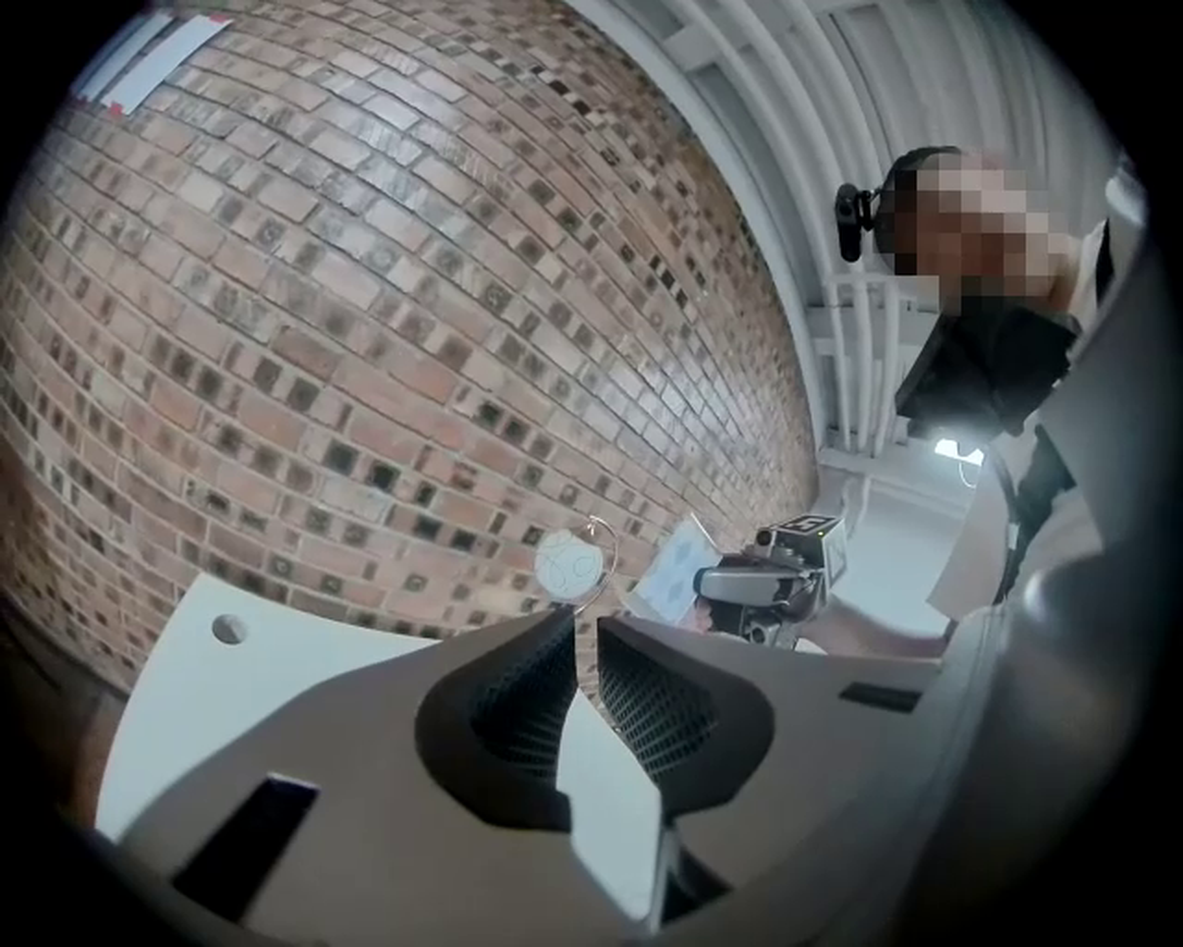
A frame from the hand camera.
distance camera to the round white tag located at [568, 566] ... 0.51 m
